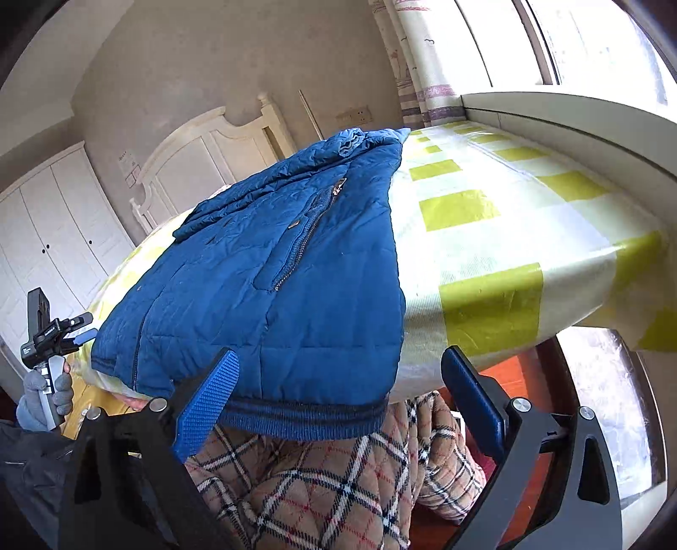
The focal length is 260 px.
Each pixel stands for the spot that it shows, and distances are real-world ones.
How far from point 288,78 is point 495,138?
1227 mm

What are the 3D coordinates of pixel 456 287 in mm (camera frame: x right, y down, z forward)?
(57, 4, 119)

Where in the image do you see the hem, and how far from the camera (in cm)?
(305, 417), 10.7 cm

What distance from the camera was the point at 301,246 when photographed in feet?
0.58

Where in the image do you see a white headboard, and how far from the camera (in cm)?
(212, 157), 133.4 cm

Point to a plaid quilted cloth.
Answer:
(339, 478)

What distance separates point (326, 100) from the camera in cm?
110.1

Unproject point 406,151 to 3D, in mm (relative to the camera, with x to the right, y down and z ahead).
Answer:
(107, -208, 378)

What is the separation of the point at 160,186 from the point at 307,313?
2028 millimetres

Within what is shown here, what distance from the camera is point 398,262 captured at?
15.1cm

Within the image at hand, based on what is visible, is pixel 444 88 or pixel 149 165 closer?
pixel 444 88

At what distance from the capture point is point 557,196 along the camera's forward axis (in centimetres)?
13.1

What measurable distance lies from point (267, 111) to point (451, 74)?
102.3cm

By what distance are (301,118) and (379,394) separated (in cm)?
142.2

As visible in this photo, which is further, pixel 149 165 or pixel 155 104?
pixel 149 165

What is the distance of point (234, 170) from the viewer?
54.23 inches

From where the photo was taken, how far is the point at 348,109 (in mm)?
1120

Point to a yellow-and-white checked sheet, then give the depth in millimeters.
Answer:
(508,220), 136 millimeters

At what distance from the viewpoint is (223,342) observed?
0.13m

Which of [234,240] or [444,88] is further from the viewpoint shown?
[444,88]

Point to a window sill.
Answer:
[571, 119]

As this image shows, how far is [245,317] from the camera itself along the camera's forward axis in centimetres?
13.9
